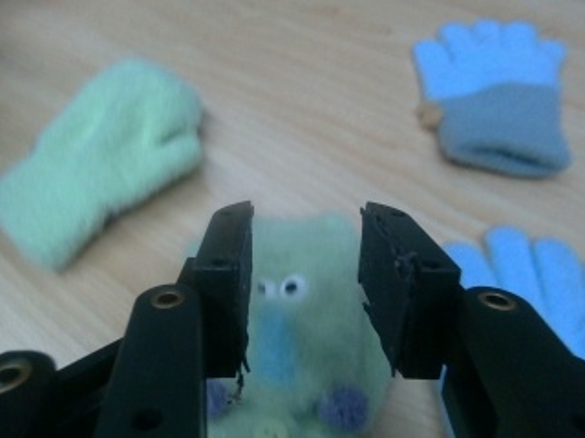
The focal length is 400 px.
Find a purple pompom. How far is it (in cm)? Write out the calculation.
Pixel: (342, 407)
Opposite edges: (319, 409), (366, 409)
Span in pixels = 366 - 319 = 47 px
True span ≈ 1.4 cm
Distance = focal length * true span / span in pixels = 400 * 1.4 / 47 = 11.9 cm
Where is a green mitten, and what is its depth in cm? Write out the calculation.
Pixel: (116, 146)
Opposite edges: (16, 243), (184, 84)
Span in pixels = sqrt((184 - 16)^2 + (243 - 84)^2) = 231 px
True span ≈ 10.6 cm
Distance = focal length * true span / span in pixels = 400 * 10.6 / 231 = 18.4 cm
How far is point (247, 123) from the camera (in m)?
0.222
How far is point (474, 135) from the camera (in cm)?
19.1
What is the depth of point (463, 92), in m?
0.219
